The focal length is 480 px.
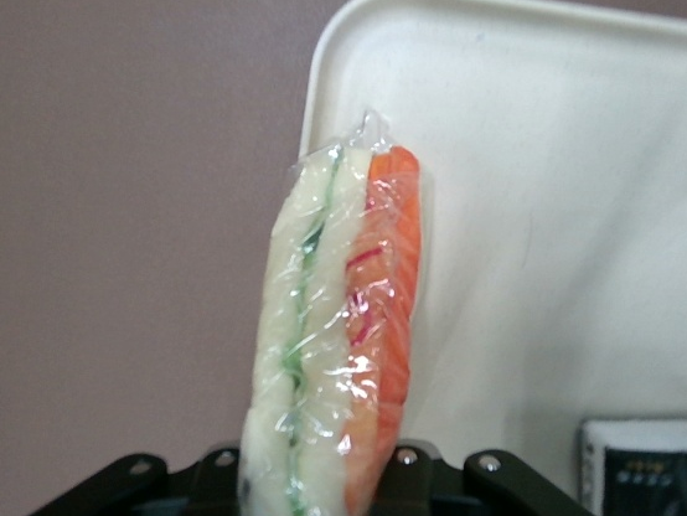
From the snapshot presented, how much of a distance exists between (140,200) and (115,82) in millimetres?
48

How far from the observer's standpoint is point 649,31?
0.16 meters

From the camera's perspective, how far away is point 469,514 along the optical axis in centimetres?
9.7

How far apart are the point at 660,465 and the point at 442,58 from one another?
16.6 cm

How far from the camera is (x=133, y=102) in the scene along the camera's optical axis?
19.4 centimetres

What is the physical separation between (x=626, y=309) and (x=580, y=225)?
3.8 cm

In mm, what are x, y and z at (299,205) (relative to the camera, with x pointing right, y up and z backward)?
(-15, 18, -163)

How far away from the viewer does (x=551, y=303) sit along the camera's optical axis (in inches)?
7.20

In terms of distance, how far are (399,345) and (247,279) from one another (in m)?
0.08

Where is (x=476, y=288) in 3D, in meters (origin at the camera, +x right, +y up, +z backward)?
(0.052, -0.012, -0.185)

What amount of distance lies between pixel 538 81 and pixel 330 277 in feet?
0.34

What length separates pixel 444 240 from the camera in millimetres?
184

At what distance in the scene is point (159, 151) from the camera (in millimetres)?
196

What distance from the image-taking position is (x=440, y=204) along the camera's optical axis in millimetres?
182

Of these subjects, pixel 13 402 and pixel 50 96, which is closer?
pixel 50 96

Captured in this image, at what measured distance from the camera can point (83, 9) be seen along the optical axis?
7.47 inches

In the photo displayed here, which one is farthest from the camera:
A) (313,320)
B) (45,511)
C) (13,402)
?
(13,402)

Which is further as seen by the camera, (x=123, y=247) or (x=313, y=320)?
(x=123, y=247)

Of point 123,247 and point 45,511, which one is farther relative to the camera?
point 123,247

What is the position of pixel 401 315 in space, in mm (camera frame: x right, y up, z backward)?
(17, -17, -144)

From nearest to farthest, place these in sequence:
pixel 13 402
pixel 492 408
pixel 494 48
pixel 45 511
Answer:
pixel 45 511
pixel 494 48
pixel 492 408
pixel 13 402

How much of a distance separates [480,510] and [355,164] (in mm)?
113

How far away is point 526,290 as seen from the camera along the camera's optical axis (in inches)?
7.21
